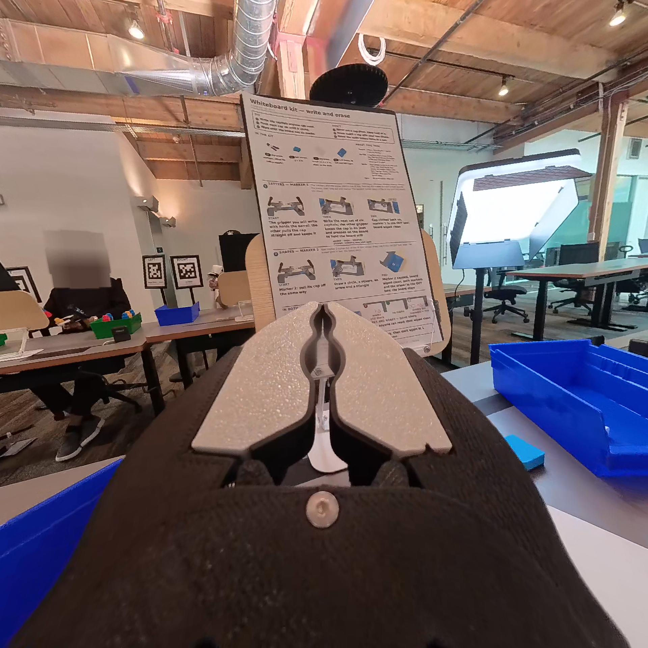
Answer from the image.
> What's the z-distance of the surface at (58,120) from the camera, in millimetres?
3218 millimetres.
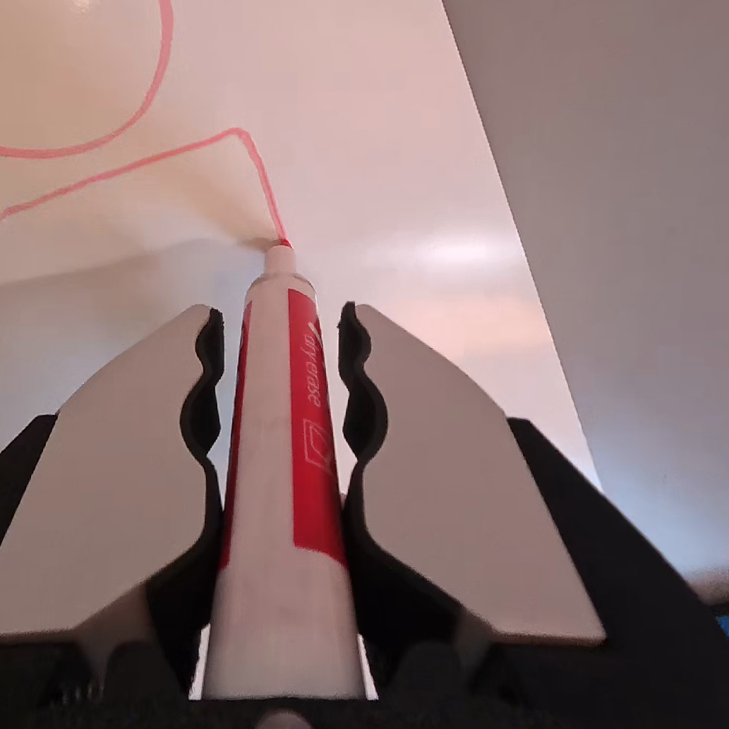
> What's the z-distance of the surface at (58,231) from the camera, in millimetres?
136 millimetres.
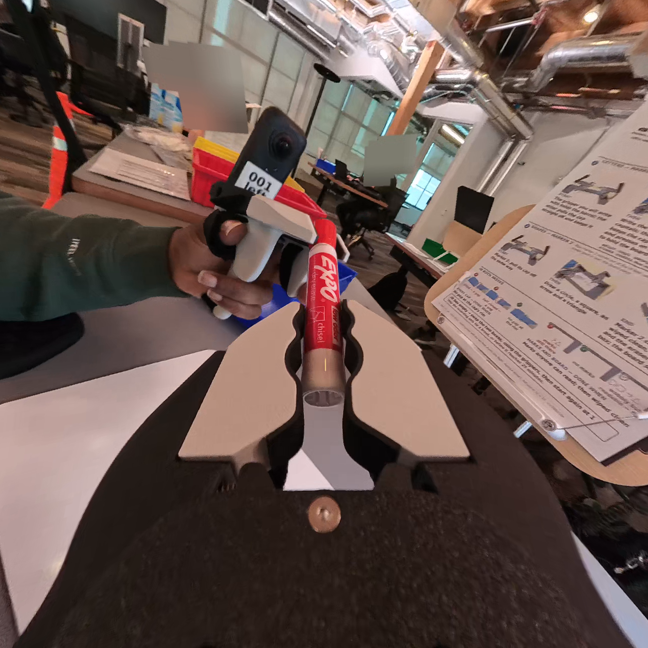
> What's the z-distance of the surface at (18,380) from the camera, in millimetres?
266 millimetres.
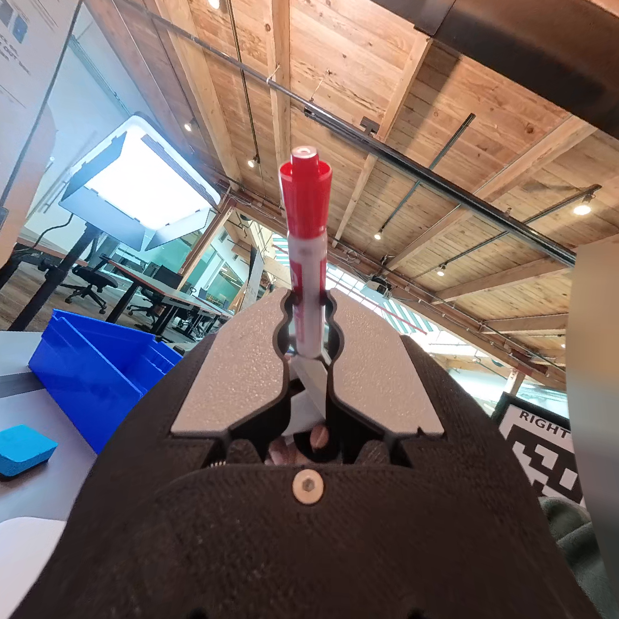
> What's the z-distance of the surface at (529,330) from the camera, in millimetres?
4251 millimetres.
